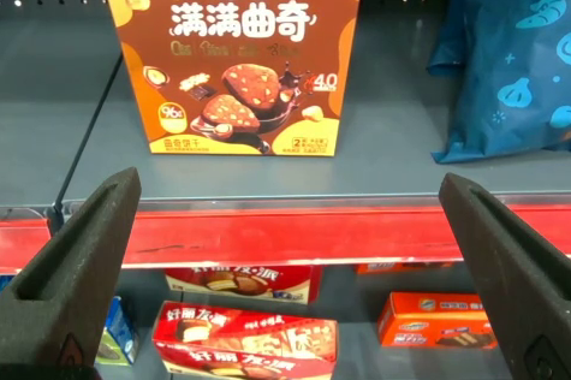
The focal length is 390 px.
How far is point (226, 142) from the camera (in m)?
0.278
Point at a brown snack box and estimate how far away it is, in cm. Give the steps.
Location: (238, 42)
Edge pixels: (128, 67), (348, 67)
Span in the image = 348 - 128 = 220 px
Real span: about 13.1 cm
Depth = focal length * real span / span in the image = 390 * 13.1 / 220 = 23.2 cm
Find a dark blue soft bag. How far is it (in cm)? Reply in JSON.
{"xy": [557, 90], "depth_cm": 23.4}
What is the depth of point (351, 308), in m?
0.626
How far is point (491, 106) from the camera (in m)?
0.254
